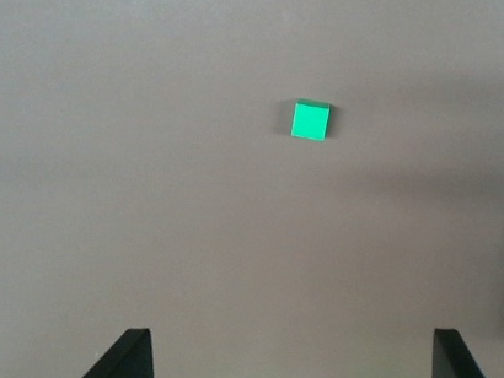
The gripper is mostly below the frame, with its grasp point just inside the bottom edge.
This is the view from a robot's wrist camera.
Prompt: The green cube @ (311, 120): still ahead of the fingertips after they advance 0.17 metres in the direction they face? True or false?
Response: true

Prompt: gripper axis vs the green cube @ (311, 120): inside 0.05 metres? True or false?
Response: false

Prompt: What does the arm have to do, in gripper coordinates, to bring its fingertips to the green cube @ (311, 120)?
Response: left by 0.002 metres; up by 0.095 metres; forward by 0.347 metres

